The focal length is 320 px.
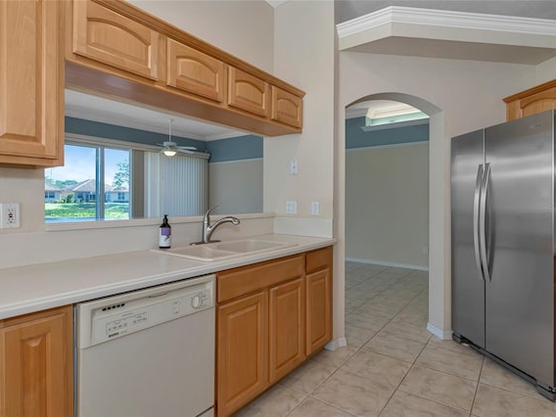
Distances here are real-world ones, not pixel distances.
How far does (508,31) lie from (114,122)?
569 centimetres

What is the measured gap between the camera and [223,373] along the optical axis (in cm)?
169

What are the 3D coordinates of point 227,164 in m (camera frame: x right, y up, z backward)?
(-1.16, 1.00, -7.39)

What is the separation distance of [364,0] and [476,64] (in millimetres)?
1191

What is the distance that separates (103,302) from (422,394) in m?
2.02

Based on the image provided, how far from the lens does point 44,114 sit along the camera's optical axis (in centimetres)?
129

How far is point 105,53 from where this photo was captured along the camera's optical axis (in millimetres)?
1468

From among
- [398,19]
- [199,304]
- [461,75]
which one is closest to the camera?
[199,304]

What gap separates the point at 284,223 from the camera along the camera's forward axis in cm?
297

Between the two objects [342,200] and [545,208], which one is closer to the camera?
[545,208]

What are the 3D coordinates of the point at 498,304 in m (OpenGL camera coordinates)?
(1.62, -0.71, -2.43)

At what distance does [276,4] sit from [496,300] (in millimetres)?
3136

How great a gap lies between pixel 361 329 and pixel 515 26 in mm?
2922

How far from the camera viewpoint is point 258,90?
2.35 meters

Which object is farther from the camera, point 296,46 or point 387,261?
point 387,261

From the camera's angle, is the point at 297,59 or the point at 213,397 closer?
the point at 213,397

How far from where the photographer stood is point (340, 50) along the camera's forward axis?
2.80 m

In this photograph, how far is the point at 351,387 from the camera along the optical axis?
2.19 meters

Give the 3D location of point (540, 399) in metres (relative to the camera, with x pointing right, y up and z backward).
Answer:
(1.64, -1.19, -2.06)

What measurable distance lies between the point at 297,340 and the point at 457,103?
2.53 meters

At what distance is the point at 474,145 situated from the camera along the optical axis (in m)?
2.63

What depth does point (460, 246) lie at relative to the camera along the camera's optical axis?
9.16 ft

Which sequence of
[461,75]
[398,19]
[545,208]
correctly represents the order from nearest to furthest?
[545,208]
[398,19]
[461,75]
